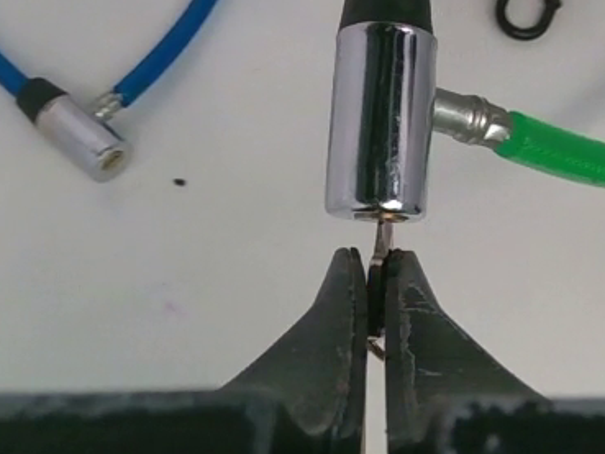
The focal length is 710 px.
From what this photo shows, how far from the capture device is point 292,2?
1.251 feet

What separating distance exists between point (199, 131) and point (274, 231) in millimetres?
67

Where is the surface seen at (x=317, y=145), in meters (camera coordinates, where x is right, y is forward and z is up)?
(0.008, 0.355, 0.042)

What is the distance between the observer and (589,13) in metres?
0.36

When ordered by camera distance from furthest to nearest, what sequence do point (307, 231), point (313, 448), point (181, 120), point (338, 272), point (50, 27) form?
point (50, 27)
point (181, 120)
point (307, 231)
point (338, 272)
point (313, 448)

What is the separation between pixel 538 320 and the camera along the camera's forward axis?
0.32 m

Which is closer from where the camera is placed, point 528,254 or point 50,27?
point 528,254

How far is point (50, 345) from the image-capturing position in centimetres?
33.7

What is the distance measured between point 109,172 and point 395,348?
0.28 m

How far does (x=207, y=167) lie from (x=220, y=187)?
0.01 m

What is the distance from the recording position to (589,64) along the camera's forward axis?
0.35m

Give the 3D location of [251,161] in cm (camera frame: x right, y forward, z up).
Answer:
(-2.4, 35.5, 3.3)

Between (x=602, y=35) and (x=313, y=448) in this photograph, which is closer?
(x=313, y=448)

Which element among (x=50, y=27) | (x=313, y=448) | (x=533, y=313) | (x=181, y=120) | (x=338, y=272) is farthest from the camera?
(x=50, y=27)

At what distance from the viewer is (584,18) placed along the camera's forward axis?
0.36 metres

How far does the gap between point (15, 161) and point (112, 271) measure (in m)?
0.08

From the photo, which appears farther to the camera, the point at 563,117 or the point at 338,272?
the point at 563,117

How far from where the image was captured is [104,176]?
1.154ft

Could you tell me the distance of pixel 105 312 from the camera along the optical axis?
0.34 meters

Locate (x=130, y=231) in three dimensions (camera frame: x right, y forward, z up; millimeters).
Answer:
(-81, 350, -2)

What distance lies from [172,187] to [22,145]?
0.08 m

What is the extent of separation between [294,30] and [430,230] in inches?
5.20

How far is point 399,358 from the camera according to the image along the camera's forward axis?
0.299 ft
